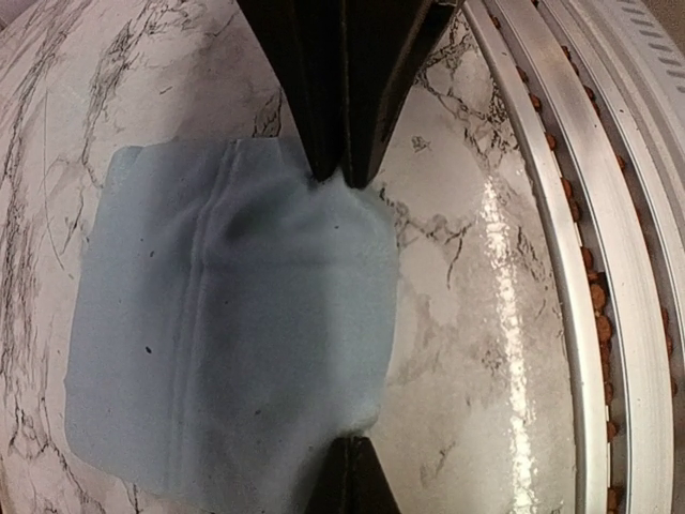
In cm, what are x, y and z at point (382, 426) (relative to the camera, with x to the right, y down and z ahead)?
(1.0, 4.7, 9.7)

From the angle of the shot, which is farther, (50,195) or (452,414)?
(50,195)

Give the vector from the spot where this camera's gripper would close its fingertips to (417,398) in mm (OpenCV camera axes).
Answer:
(19, -15, 5)

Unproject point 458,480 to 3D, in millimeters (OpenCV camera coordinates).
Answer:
(32, 62, 89)

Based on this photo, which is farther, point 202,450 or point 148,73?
point 148,73

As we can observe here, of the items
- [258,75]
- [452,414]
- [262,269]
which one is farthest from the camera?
[258,75]

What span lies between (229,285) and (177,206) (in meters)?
0.04

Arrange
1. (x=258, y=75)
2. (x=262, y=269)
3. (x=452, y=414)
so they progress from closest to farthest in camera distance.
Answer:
(x=452, y=414) → (x=262, y=269) → (x=258, y=75)

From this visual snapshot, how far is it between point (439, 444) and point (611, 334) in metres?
0.07

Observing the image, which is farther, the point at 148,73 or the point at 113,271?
the point at 148,73

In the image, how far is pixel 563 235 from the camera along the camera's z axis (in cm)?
10.5

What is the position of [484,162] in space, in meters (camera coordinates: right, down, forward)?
(0.046, -0.035, 0.114)

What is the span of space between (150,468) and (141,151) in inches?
5.29

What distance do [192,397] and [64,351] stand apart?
74mm

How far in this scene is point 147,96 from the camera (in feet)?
0.51

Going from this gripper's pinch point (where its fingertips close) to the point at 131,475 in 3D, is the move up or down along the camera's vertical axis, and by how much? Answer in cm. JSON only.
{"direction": "down", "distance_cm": 2.6}

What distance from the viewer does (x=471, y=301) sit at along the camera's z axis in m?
0.10

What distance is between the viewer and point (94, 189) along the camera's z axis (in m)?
0.14

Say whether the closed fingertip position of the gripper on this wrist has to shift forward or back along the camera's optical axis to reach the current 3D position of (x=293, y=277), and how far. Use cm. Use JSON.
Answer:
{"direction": "forward", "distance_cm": 2.1}

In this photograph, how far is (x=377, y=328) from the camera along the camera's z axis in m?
0.10

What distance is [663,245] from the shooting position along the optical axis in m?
0.10

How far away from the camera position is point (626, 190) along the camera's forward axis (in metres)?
0.11

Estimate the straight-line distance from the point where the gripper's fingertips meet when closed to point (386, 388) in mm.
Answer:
21

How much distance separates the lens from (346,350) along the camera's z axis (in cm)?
10.5

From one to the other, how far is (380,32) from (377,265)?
0.217 feet

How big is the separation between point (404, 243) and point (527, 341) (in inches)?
1.90

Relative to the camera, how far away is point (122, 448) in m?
0.11
